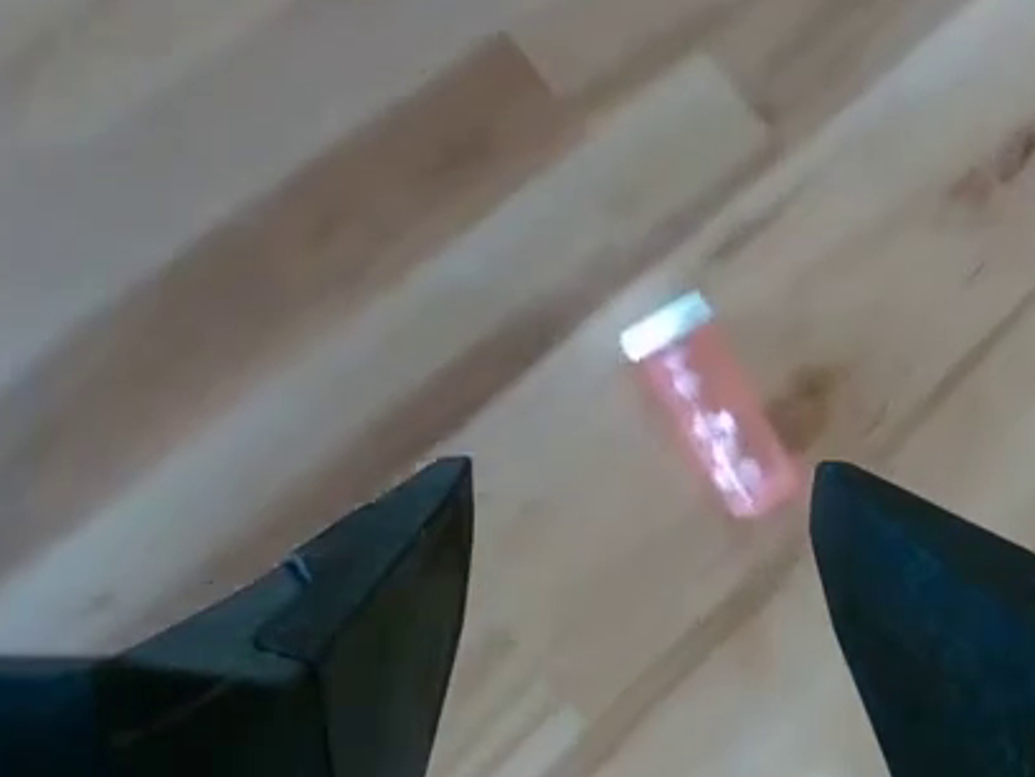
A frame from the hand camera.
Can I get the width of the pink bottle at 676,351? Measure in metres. Maybe 0.026 metres.
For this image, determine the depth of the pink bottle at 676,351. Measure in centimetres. Roughly 25.3 centimetres.
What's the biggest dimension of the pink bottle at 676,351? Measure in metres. Best guess, 0.070 metres.
